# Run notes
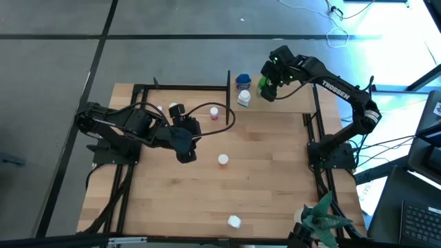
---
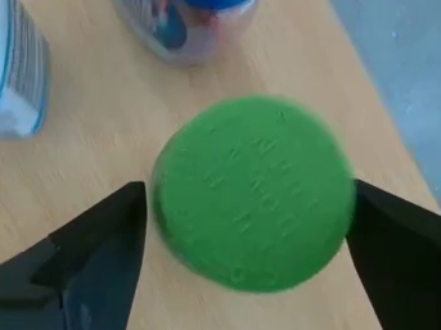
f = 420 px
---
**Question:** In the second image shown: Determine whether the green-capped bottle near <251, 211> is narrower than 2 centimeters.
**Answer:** no

